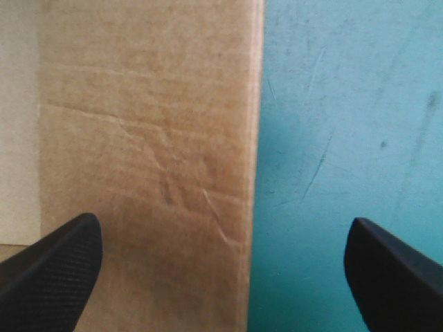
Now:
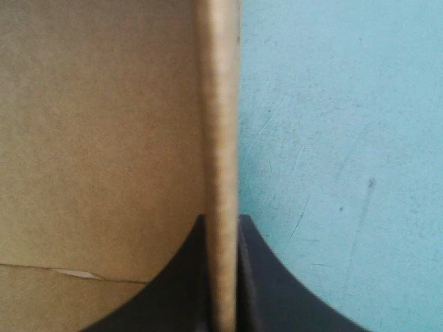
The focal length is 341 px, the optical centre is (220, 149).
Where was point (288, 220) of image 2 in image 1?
[302, 169]
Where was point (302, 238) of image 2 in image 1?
[322, 191]
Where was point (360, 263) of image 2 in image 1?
[408, 218]
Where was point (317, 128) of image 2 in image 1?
[348, 14]
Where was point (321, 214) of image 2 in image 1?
[352, 154]
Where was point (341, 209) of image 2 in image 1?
[383, 144]
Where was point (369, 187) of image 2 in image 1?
[430, 105]
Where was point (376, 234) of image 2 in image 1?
[433, 176]
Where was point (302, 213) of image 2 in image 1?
[322, 156]
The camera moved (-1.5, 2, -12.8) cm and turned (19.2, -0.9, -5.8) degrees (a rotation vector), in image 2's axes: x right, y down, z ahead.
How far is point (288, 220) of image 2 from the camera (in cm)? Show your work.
In image 1: (302, 169)
Lens distortion: small
Corrected for the turn = (302, 169) rotated by (-19.2, 0.9, 5.8) degrees = (306, 300)
Disparity in y = 300 − 220 = 80 px
Pixels from centre = 300 − 149 = 151 px
Depth = (focal length × move down − pixels from centre × move ahead) ÷ disparity = (341 × 2 − 151 × (-12.8)) ÷ 80 = (682 − (-1932.8)) ÷ 80 = 2614.8 ÷ 80 = 32.7 cm
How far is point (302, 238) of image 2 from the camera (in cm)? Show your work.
In image 1: (322, 191)
Lens distortion: small
Corrected for the turn = (322, 191) rotated by (-19.2, 0.9, 5.8) degrees = (328, 330)
Disparity in y = 330 − 238 = 92 px
Pixels from centre = 330 − 149 = 181 px
Depth = (focal length × move down − pixels from centre × move ahead) ÷ disparity = (341 × 2 − 181 × (-12.8)) ÷ 92 = (682 − (-2316.8)) ÷ 92 = 2998.8 ÷ 92 = 32.6 cm
